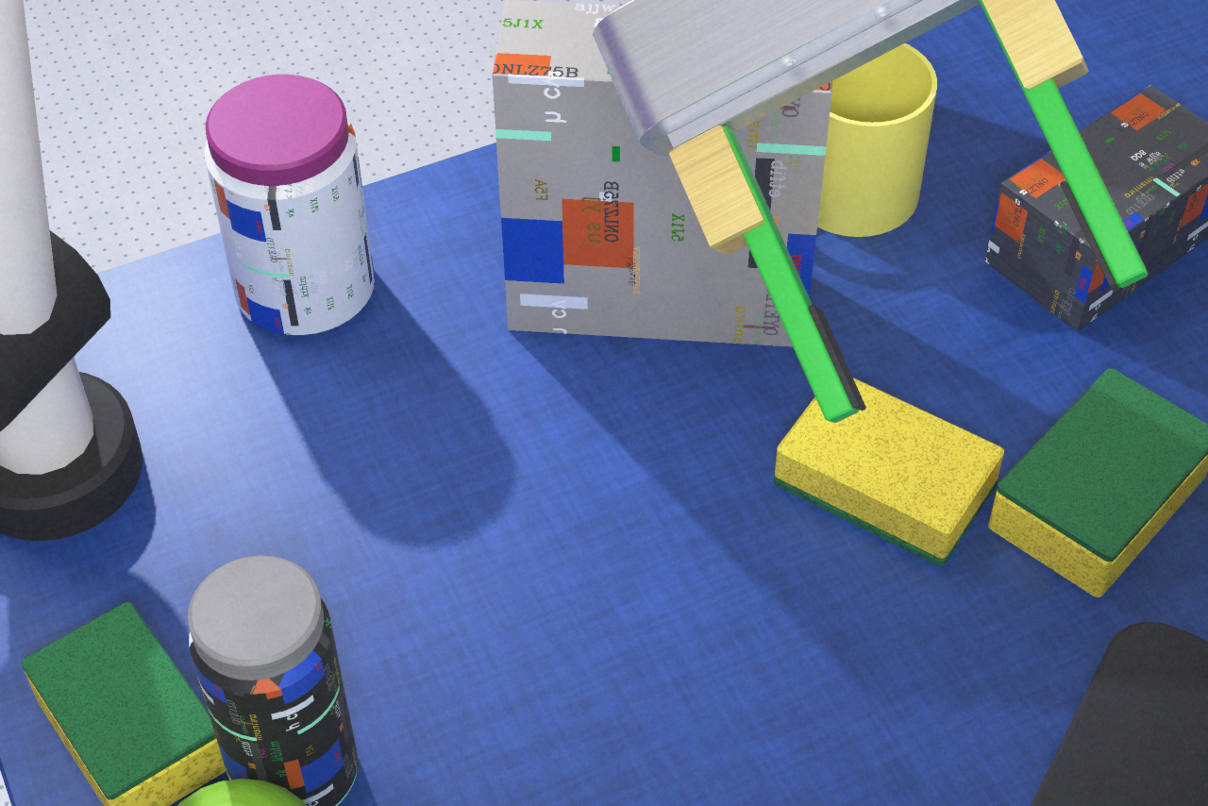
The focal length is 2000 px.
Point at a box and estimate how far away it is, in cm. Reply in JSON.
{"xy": [627, 203], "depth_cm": 104.7}
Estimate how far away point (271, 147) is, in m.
1.04
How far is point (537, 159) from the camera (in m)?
1.03
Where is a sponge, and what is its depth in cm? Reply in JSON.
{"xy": [891, 472], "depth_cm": 102.8}
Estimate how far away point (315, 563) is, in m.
1.03
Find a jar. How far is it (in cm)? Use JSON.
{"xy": [290, 203], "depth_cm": 104.5}
